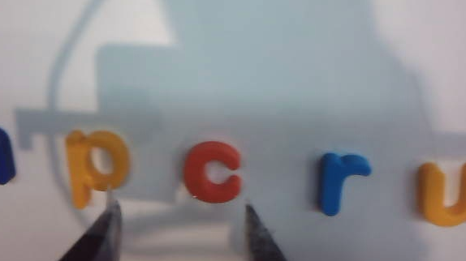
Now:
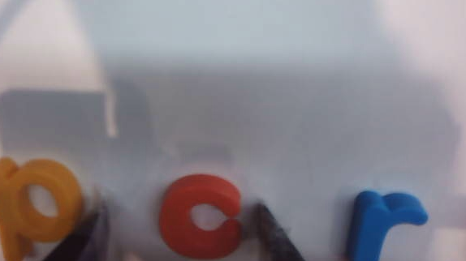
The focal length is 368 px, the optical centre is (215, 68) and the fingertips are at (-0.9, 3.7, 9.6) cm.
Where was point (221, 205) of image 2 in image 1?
[226, 161]
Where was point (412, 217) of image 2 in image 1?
[361, 170]
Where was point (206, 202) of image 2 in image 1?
[216, 159]
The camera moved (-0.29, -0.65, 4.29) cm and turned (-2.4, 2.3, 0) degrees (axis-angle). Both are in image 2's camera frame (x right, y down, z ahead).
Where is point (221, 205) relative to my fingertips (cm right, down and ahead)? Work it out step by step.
Same point in image 1: (226, 161)
Lens distortion: small
Corrected for the turn = (226, 161) rotated by (2.4, -2.3, 0) degrees = (211, 145)
Disparity in y = 145 - 205 = -60 px
Pixels from centre = 145 - 68 = 77 px
Depth = (focal length * move down - pixels from centre * move ahead) / disparity = (368 * (-0.65) - 77 * 4.29) / (-60) = (-239.2 - 330.33) / (-60) = -569.53 / (-60) = 9.5 cm
Right of the camera = (x - centre x) * depth / focal length = (221 - 215) * 9.5 / 368 = 0.2 cm
Down from the camera = (y - centre y) * depth / focal length = (205 - 68) * 9.5 / 368 = 3.5 cm
Offset = (right, down, depth) - fingertips = (0.2, 3.5, 9.5) - (-0.9, 3.7, 9.6) = (1.1, -0.2, -0.1) cm
Between the fingers? yes
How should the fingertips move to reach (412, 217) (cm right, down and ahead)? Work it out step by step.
Same point in image 1: (361, 170)
Lens distortion: small
Corrected for the turn = (361, 170) rotated by (2.4, -2.3, 0) degrees = (343, 152)
Disparity in x = 343 - 412 = -69 px
Pixels from centre = 343 - 215 = 128 px
Depth = (focal length * move right - pixels from centre * move ahead) / disparity = (368 * (-0.29) - 128 * 4.29) / (-69) = (-106.72 - 549.12) / (-69) = -655.84 / (-69) = 9.5 cm
Right of the camera = (x - centre x) * depth / focal length = (412 - 215) * 9.5 / 368 = 5.1 cm
Down from the camera = (y - centre y) * depth / focal length = (217 - 68) * 9.5 / 368 = 3.8 cm
Offset = (right, down, depth) - fingertips = (5.1, 3.8, 9.5) - (-0.9, 3.7, 9.6) = (6.0, 0.1, -0.1) cm
Between the fingers? no
